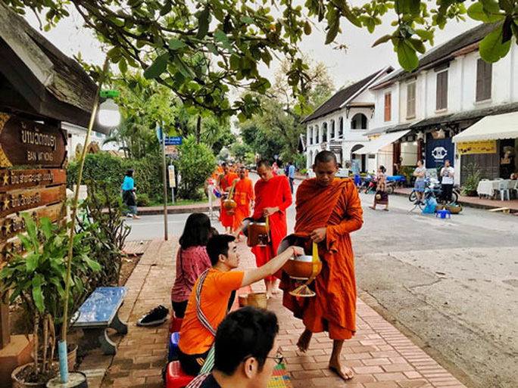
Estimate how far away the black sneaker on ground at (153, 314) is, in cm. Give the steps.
Opposite edges: (138, 326), (168, 308)
Real span: about 37.7 cm
Span in pixels = sqrt((168 - 138)^2 + (326 - 308)^2) = 35 px
Focal length: about 420 px
Depth = focal length * real span / span in pixels = 420 * 37.7 / 35 = 452.4 cm
